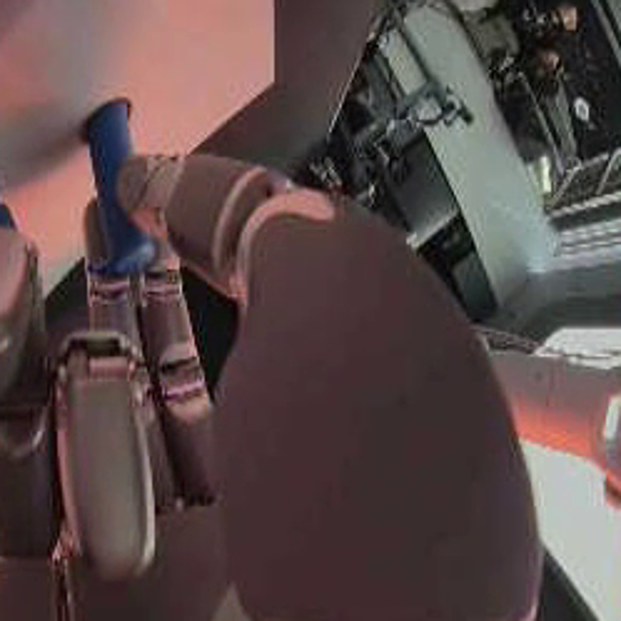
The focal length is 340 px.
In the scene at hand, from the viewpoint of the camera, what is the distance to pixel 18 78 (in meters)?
0.057

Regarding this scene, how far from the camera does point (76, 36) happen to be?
64 mm

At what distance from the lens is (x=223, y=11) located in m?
0.110

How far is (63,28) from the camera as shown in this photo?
0.059 m

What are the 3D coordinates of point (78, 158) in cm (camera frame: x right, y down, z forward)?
(-9.1, -5.0, 10.7)

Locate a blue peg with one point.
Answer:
[108,185]

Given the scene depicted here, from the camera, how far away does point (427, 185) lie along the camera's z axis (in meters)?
1.467

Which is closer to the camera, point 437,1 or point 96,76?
point 96,76

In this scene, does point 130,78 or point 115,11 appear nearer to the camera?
point 115,11

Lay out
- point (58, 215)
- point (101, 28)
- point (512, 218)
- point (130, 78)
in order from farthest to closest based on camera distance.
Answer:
point (512, 218) > point (58, 215) > point (130, 78) > point (101, 28)

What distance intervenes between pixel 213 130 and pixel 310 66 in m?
0.088

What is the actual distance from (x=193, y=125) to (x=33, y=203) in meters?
0.097

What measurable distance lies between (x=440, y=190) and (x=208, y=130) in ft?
4.871

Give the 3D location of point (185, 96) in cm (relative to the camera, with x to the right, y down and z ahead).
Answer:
(-5.7, -8.3, 14.1)

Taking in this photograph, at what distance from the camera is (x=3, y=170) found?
0.245 feet

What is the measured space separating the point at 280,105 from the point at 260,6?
13.6 cm

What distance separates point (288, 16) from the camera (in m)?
0.148

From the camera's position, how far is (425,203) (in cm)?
147.2
